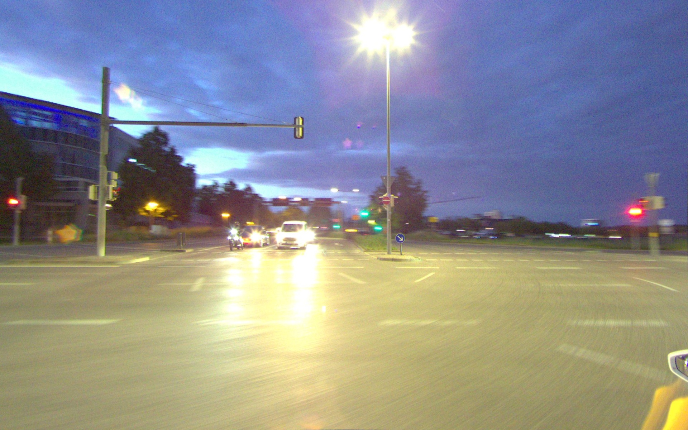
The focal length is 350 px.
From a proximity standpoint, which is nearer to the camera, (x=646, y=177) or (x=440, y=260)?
(x=440, y=260)

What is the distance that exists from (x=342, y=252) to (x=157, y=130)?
34.8 meters

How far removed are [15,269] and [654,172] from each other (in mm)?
27217

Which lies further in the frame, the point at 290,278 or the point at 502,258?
the point at 502,258

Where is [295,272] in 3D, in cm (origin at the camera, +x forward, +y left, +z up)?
(1140, 166, -169)

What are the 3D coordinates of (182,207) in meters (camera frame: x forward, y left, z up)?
(45.44, 21.18, 1.28)

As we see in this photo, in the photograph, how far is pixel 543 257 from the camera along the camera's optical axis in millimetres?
16707

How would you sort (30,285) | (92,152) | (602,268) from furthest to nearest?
(92,152)
(602,268)
(30,285)

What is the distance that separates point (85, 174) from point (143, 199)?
1433 centimetres

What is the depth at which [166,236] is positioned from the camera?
3204 cm

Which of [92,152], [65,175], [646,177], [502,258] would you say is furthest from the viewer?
[92,152]

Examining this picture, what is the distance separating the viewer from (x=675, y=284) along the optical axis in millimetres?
9259

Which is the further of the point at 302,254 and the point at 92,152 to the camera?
the point at 92,152

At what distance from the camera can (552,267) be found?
12771 millimetres

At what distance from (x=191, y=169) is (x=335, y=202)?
3326cm

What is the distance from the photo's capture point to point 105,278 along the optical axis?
10.1 metres

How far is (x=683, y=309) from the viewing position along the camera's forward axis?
6515mm

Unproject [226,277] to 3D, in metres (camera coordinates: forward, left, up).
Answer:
(10.25, 3.48, -1.68)

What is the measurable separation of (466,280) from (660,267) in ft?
27.4

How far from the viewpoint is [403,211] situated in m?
57.2

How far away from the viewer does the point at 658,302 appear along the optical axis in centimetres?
711

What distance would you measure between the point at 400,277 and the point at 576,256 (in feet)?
39.5

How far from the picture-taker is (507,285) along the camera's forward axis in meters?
9.21
